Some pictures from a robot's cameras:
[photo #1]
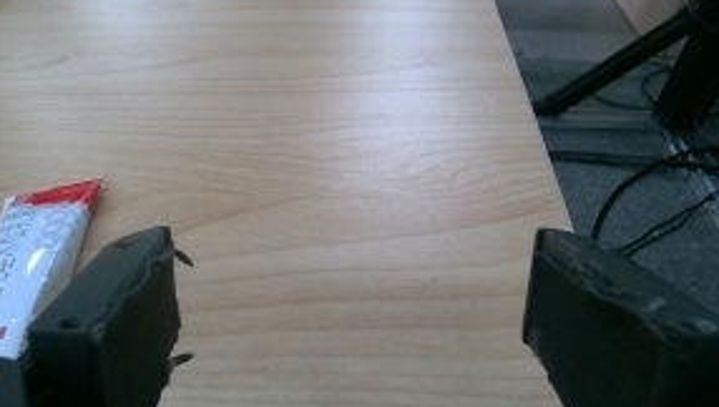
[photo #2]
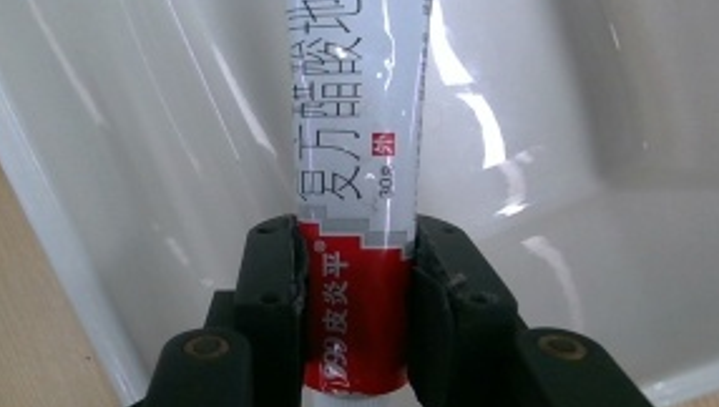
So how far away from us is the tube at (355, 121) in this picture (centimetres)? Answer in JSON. {"estimate_cm": 8.5}
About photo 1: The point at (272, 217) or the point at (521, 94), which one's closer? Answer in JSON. {"estimate": "point at (272, 217)"}
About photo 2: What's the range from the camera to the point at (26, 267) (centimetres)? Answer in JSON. {"estimate_cm": 22.0}
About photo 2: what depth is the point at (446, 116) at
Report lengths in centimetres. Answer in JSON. {"estimate_cm": 21.6}
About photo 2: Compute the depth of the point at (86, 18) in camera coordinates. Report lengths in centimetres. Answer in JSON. {"estimate_cm": 20.7}
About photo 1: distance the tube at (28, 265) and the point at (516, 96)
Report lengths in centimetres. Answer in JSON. {"estimate_cm": 19.1}
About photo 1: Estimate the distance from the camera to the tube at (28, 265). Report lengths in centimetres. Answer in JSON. {"estimate_cm": 14.4}
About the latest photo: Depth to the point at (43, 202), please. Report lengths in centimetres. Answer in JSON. {"estimate_cm": 9.1}
